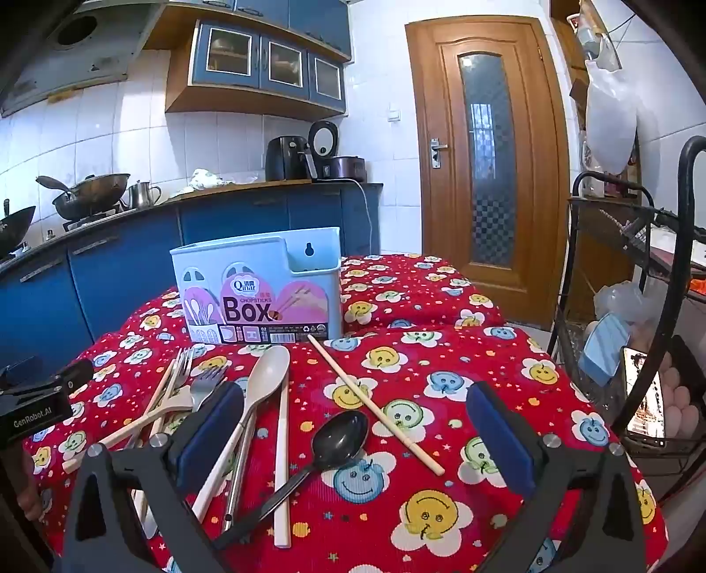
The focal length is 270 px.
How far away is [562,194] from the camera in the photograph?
1005mm

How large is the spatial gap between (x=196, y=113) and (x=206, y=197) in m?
0.765

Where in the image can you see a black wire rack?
(640, 309)

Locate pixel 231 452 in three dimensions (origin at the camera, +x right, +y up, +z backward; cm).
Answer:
(-7.4, -8.9, -13.4)

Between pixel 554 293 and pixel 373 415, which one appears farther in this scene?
pixel 554 293

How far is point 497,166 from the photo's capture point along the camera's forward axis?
45.41 inches

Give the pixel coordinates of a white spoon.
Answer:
(260,384)

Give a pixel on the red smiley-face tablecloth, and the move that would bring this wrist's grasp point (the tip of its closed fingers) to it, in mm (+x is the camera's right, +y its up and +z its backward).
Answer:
(441, 353), offset (77, -5, -100)

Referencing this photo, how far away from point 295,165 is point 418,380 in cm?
132.9

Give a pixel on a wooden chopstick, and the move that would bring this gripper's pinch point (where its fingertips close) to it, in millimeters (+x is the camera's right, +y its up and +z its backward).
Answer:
(372, 406), offset (11, -30, -42)

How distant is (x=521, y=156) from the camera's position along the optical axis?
1055 millimetres

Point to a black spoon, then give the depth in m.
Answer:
(340, 437), 0.138 m

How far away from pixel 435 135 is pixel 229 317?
4.936 ft

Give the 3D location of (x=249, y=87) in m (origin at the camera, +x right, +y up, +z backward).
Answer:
(-0.485, 1.015, -0.880)

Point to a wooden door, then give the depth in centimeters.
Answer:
(486, 154), 115.7 centimeters

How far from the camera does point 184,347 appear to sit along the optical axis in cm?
26.2

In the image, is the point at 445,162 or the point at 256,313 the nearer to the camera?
the point at 256,313

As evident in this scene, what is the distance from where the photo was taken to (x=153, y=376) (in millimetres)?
208

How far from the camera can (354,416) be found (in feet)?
0.497

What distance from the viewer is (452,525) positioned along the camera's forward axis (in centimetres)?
8.9

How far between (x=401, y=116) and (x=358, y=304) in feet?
5.002

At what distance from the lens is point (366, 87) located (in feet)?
4.352
